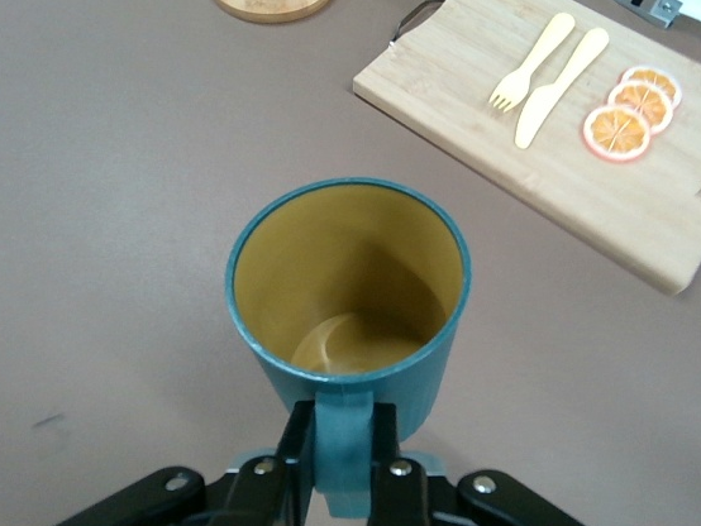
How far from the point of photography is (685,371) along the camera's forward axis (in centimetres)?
34.7

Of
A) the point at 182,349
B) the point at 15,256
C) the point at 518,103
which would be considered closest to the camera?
the point at 182,349

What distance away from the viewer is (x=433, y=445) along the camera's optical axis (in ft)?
1.077

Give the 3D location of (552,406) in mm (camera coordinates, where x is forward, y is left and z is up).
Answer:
(338, -143, -101)

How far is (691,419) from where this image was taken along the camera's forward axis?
1.091 feet

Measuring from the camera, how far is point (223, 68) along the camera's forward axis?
18.81 inches

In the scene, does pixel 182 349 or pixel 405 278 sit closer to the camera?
pixel 405 278

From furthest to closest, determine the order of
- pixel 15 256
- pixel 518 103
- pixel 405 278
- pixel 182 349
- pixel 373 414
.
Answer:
pixel 518 103
pixel 15 256
pixel 182 349
pixel 405 278
pixel 373 414

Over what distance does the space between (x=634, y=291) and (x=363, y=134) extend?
0.860ft

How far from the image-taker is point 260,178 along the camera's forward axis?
423 millimetres

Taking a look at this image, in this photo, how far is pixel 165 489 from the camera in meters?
0.110

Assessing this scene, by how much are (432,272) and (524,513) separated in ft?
0.356

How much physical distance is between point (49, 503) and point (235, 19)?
1.481 feet

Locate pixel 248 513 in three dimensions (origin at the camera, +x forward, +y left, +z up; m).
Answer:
(0.097, 0.020, -0.050)

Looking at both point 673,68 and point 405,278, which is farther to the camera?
point 673,68

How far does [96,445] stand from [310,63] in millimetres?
372

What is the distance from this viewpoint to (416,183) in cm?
41.9

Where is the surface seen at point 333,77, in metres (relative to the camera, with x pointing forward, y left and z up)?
(0.473, 0.016, 0.178)

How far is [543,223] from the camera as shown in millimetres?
402

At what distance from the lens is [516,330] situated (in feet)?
1.188

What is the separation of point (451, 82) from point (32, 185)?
373 millimetres

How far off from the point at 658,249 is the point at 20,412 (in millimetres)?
482

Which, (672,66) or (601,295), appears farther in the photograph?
(672,66)
